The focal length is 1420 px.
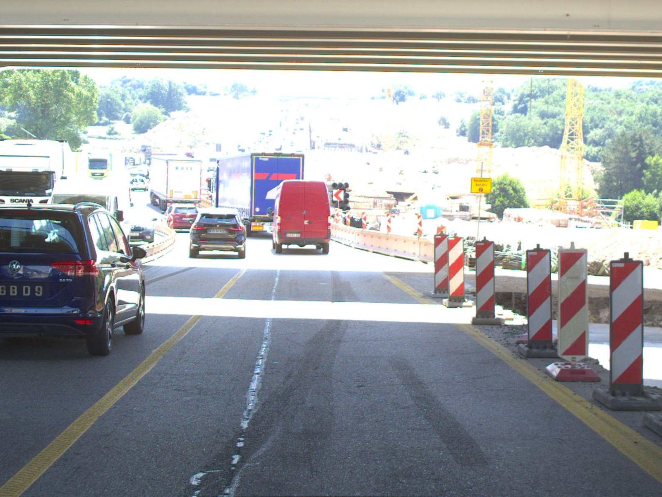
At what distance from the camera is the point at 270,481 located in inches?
327

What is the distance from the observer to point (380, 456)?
30.8ft

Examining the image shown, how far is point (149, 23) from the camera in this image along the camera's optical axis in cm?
3171

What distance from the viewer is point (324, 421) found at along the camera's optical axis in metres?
10.9

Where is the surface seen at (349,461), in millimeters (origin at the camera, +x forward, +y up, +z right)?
(9197, -1371, 119)

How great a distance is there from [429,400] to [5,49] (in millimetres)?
28810

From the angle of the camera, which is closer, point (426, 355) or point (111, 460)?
point (111, 460)

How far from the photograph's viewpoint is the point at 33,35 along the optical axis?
112 feet

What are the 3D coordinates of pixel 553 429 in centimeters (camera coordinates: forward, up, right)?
(1080, -136, 169)

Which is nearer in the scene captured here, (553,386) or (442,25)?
(553,386)

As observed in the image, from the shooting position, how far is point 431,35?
3246cm

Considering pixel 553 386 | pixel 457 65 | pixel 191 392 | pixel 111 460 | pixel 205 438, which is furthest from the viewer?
pixel 457 65

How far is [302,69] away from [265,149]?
26120 millimetres

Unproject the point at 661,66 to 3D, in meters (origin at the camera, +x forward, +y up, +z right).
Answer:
(36.62, 4.66, 8.53)

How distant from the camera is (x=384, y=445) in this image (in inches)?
384

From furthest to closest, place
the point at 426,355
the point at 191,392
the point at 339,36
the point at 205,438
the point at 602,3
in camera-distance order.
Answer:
the point at 339,36 > the point at 602,3 > the point at 426,355 > the point at 191,392 > the point at 205,438

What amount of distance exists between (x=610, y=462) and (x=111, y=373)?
6.04 meters

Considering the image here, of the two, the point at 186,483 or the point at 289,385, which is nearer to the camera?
the point at 186,483

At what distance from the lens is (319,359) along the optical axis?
1562 centimetres

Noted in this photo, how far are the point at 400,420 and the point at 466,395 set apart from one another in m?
1.78

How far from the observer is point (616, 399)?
1178 centimetres

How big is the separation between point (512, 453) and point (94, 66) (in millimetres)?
34272

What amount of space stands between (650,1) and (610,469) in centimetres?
2180
